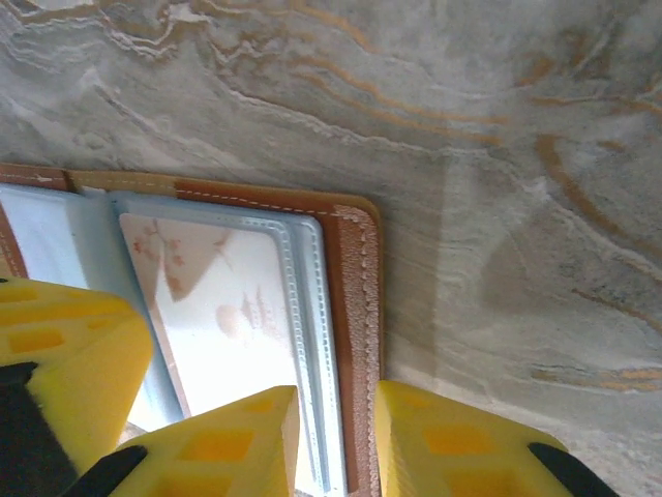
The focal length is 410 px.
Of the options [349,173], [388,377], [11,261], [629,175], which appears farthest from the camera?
[11,261]

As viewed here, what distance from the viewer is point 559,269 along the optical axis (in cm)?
7.5

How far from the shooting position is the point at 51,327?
0.098 meters

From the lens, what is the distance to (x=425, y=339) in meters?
0.096

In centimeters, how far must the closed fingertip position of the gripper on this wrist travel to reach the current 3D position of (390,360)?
1.9

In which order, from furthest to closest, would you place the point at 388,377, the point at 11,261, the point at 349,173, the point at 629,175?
the point at 11,261
the point at 388,377
the point at 349,173
the point at 629,175

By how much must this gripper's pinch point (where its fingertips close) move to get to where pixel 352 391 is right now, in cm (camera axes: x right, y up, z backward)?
(0.4, -0.2, -1.2)

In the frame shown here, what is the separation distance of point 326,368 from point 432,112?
0.067m

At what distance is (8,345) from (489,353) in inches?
4.25

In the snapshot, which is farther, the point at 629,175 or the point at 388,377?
the point at 388,377

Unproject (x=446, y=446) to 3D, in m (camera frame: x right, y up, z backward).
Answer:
(0.020, -0.034, -0.069)

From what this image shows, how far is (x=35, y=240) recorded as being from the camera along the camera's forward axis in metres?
0.139

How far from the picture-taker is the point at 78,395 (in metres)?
0.090

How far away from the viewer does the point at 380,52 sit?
73 millimetres

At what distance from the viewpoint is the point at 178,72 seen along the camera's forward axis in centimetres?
9.5

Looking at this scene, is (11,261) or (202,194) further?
(11,261)

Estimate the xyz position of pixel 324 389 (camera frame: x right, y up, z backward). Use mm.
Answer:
(-2, -37, -107)

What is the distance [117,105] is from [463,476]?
4.59 inches

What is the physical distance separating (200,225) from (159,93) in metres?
0.034

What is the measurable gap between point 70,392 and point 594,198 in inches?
4.40

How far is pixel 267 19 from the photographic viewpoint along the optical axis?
79 mm

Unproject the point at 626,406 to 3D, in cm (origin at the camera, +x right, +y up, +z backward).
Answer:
(5.9, -3.2, -8.1)

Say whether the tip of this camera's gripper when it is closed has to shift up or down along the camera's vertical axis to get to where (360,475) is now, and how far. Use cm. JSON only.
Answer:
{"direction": "down", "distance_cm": 3.0}

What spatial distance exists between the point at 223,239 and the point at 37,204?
76 millimetres

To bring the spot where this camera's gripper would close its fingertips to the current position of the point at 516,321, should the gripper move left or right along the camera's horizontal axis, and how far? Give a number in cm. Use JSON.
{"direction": "right", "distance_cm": 3.7}

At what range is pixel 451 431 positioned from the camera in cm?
7.0

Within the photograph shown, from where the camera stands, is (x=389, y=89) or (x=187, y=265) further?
(x=187, y=265)
